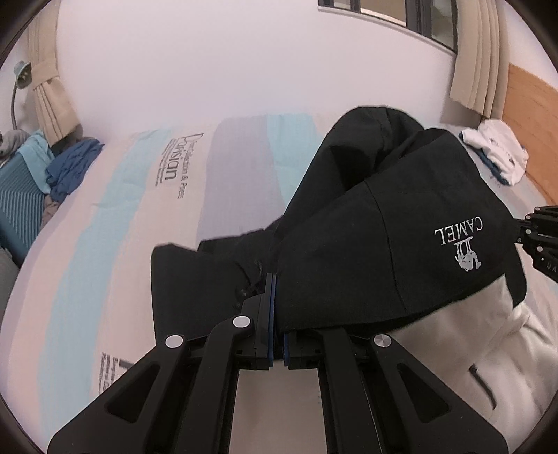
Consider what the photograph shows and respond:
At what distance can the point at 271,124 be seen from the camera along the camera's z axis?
55.3 centimetres

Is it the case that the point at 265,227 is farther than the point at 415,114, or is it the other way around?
the point at 415,114

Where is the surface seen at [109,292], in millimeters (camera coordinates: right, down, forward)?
(-233, 86, 223)

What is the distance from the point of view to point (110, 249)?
277 millimetres

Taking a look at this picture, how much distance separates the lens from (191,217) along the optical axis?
0.330 metres

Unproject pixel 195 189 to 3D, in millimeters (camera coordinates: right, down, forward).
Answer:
(-153, -77, 379)

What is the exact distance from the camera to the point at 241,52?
1.582 feet

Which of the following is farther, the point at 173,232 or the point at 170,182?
the point at 170,182

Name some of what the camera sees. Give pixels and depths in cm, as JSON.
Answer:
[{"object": "black hooded jacket", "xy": [391, 241], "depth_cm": 9.3}, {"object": "striped bedsheet", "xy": [140, 217], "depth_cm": 33.3}]

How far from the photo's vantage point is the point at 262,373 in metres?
0.159

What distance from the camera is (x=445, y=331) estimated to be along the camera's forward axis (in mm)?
165

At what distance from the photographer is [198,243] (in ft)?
0.950

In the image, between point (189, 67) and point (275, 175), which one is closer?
point (275, 175)

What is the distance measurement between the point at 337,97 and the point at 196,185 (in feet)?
1.865

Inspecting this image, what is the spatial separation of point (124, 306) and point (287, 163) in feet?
1.267

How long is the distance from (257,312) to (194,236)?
9.50 inches

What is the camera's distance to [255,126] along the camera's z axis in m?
0.542

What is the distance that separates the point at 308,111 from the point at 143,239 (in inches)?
23.78
